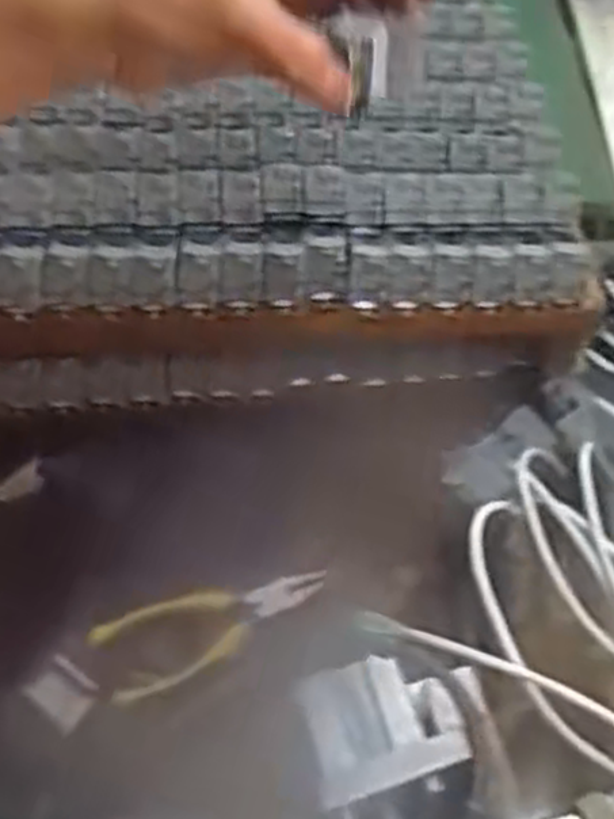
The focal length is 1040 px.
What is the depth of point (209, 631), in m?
0.576
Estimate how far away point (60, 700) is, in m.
0.537
